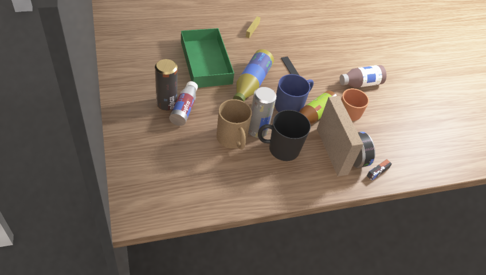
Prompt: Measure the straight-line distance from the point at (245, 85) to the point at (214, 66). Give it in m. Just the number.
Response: 0.15

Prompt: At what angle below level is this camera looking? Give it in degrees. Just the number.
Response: 50

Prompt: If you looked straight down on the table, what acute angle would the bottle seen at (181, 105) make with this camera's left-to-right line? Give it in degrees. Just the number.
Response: 77

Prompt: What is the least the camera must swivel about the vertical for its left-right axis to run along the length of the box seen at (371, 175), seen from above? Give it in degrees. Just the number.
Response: 38

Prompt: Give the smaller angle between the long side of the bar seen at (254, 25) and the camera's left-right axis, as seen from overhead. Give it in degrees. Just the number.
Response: 67

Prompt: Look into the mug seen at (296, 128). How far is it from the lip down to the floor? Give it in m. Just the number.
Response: 0.09

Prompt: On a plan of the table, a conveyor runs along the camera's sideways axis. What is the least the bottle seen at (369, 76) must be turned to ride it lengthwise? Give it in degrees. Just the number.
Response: 17

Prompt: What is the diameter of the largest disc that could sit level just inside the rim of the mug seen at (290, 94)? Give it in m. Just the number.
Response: 0.08

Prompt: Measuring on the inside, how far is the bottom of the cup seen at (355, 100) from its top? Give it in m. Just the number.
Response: 0.05

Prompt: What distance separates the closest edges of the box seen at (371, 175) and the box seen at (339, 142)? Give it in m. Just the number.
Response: 0.05

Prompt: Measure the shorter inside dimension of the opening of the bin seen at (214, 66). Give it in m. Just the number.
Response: 0.11

